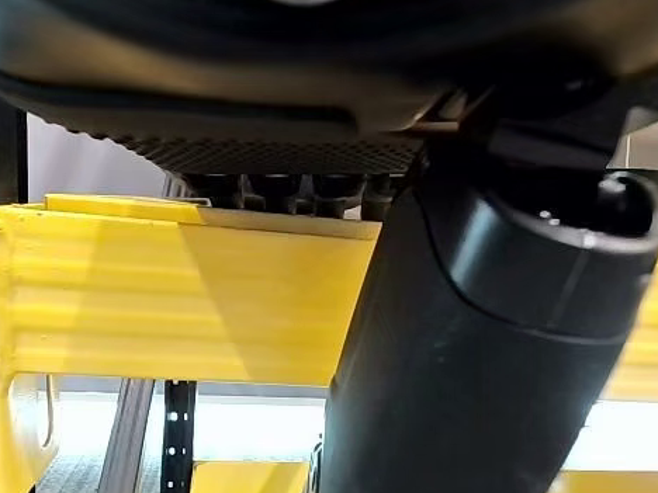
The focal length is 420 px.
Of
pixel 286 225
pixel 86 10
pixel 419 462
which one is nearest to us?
pixel 86 10

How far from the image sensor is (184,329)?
129mm

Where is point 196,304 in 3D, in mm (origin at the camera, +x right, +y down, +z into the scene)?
(-41, 18, 128)

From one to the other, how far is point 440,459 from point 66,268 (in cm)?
11.2

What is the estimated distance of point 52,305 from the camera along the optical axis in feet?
0.41

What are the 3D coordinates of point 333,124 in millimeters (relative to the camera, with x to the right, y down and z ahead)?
(1, -18, 62)

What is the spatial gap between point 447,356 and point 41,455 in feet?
0.54

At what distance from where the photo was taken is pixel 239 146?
0.266 feet

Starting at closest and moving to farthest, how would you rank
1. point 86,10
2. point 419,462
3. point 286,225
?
point 86,10
point 419,462
point 286,225

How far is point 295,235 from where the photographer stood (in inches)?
4.97

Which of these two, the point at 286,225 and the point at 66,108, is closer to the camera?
the point at 66,108

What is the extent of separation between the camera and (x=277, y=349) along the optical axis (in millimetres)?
134

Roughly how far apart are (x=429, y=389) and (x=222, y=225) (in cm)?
8.3

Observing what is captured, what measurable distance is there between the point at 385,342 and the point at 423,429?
1.4 centimetres

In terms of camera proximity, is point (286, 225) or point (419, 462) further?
point (286, 225)

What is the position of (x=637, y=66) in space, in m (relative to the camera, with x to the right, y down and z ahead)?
(0.041, -0.024, 0.059)

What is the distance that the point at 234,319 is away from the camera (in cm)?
13.1

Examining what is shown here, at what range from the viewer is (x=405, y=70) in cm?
5.3

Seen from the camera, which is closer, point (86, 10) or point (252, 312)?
point (86, 10)

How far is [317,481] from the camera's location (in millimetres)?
87

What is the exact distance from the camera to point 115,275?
124 mm

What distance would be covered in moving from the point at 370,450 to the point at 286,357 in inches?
2.60
